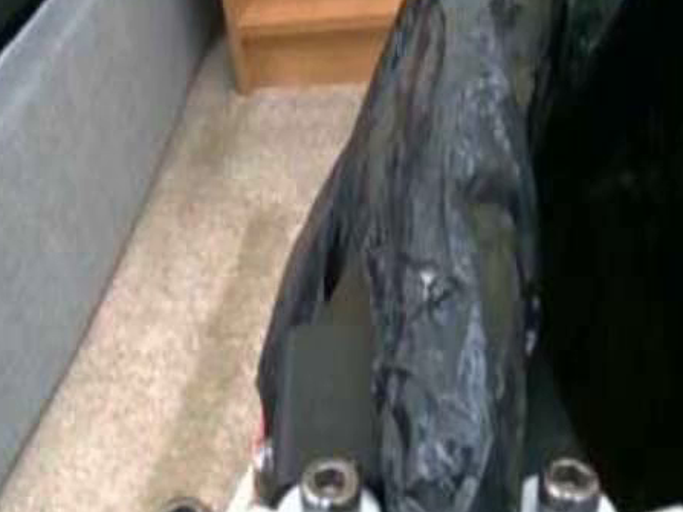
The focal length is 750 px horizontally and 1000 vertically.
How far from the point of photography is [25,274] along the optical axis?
2.008 feet

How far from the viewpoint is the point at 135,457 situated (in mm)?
605

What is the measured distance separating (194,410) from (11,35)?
1.010ft

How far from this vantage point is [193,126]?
0.93m

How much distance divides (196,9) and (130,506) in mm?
577

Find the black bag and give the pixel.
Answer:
(448,268)

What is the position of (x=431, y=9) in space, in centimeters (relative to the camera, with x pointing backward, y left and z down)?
(-12.6, -1.5, -3.0)

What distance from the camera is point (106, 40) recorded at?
75.9cm

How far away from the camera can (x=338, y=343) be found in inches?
4.48

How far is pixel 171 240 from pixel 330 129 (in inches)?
8.43

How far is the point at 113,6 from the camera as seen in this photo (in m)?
0.78

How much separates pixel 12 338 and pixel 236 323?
19.1 centimetres

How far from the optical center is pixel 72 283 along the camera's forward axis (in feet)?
2.21

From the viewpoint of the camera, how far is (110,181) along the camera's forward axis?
75.1 centimetres

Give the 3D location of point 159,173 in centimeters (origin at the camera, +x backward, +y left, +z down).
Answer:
(-86.3, 20.9, -7.1)
